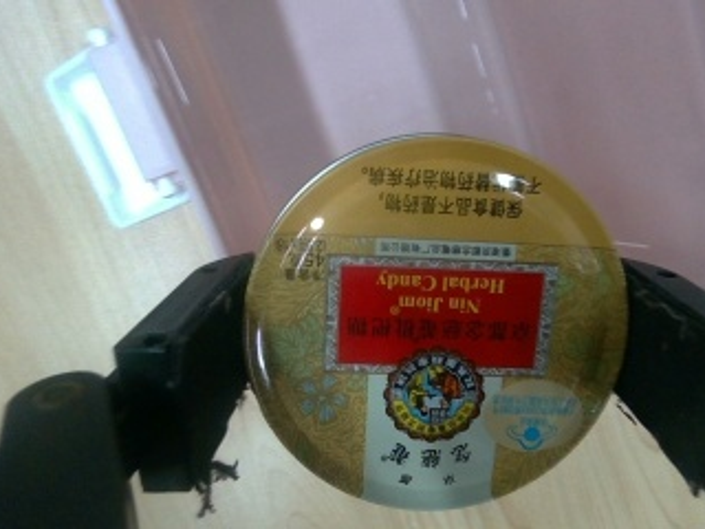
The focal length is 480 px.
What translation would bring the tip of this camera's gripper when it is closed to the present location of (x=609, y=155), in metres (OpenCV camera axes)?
(0.094, -0.055, 0.085)

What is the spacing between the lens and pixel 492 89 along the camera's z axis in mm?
243

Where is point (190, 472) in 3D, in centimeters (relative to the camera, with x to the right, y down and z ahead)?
(-2.4, 3.1, 7.2)

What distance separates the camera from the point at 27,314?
244 mm

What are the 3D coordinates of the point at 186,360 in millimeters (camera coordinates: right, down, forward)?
(-23, 14, 69)

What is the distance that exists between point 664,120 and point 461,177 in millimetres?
133

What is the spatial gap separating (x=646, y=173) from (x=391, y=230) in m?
0.150

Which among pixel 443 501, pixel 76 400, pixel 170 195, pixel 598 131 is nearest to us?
pixel 76 400

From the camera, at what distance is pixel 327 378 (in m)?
0.082

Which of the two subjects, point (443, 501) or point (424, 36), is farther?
point (424, 36)

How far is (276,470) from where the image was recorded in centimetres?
26.9

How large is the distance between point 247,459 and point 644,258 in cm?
22.2

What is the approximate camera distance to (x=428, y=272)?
3.09 inches

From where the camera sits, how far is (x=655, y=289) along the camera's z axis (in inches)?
3.15

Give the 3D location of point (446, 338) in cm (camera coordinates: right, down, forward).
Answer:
(1.6, 1.2, 8.0)

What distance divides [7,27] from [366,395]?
245 mm

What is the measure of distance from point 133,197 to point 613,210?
0.188 m

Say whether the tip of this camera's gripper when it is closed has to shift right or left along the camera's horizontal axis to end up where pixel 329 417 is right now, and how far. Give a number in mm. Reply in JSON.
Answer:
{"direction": "left", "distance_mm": 19}

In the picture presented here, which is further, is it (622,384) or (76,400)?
(622,384)

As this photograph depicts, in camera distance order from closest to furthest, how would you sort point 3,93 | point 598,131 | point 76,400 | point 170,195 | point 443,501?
point 76,400, point 443,501, point 170,195, point 598,131, point 3,93

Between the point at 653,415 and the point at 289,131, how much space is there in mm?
202

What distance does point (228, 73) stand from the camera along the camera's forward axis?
9.10 inches

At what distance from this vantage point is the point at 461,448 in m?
0.083

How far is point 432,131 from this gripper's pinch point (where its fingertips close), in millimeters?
158

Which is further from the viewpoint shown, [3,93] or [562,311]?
[3,93]

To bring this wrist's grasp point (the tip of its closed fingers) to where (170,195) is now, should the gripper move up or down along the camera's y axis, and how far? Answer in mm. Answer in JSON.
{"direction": "up", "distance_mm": 26}

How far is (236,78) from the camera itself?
0.232 metres
